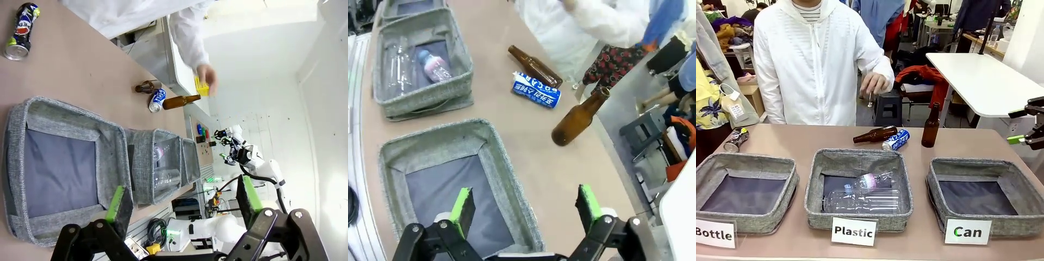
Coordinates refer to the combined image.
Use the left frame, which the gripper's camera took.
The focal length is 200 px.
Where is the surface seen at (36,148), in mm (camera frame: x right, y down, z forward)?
(-252, 27, 298)

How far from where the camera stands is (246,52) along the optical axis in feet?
7.80

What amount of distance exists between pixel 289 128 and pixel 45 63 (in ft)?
11.83

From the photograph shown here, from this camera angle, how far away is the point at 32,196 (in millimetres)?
269

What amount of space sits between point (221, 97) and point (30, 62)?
11.896ft

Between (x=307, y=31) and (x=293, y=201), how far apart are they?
277.8cm

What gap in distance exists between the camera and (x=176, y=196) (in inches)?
36.68

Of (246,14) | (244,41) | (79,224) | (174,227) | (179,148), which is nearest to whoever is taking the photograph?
(79,224)

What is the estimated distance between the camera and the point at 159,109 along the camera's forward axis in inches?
33.00

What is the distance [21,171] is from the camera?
0.673ft

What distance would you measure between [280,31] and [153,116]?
203.5 cm

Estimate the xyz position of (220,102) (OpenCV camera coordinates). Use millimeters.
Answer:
(868, -595, 3689)

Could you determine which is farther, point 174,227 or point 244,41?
point 244,41

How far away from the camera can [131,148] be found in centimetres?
53.4

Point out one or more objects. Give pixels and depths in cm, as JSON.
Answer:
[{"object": "crushed dark can", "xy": [21, 30], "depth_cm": 23.4}]

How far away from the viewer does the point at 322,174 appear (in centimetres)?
260.7

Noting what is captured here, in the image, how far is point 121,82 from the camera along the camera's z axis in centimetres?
64.1

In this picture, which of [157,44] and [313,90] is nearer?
[157,44]
